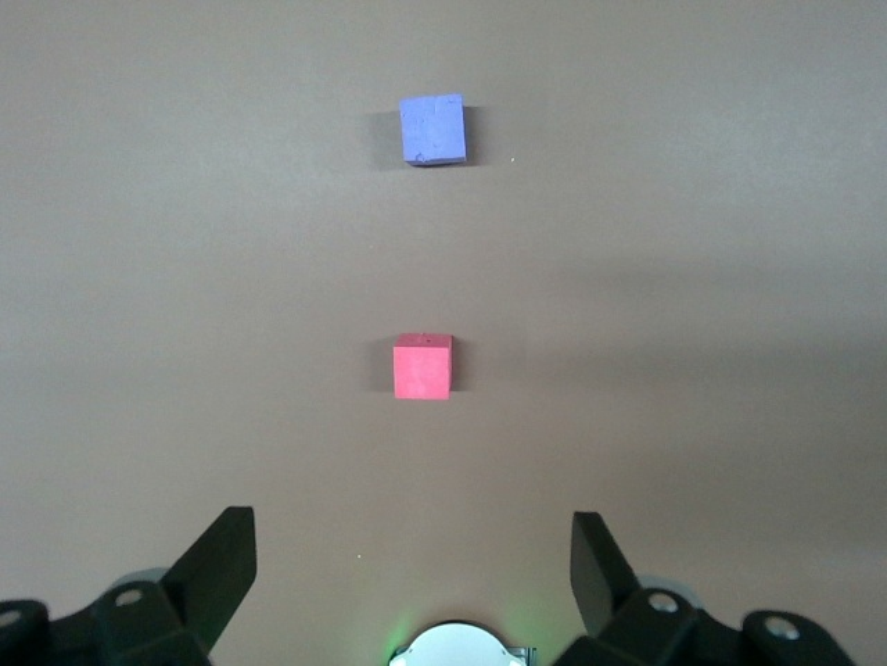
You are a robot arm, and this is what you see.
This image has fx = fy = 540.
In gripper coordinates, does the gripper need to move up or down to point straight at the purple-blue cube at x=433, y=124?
Up.
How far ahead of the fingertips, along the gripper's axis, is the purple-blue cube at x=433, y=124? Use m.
Roughly 0.379 m.
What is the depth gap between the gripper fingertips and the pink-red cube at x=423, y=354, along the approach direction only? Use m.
Roughly 0.414 m.
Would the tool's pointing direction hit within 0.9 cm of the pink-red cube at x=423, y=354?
No.
